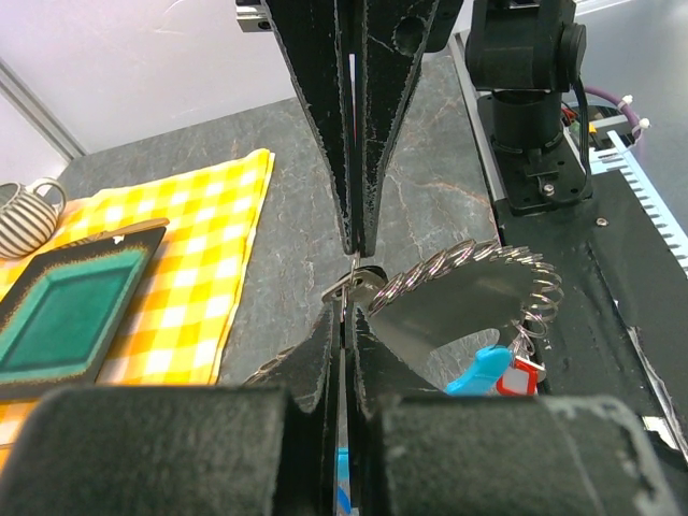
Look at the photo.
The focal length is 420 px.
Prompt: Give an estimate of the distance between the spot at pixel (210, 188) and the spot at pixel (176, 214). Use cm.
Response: 5.4

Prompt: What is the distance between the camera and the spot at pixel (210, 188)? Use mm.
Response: 556

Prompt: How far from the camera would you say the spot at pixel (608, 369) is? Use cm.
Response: 27.5

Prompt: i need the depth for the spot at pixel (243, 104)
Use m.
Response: 0.726

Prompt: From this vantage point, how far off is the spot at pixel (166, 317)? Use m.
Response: 0.423

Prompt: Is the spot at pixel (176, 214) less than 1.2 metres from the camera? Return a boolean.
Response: true

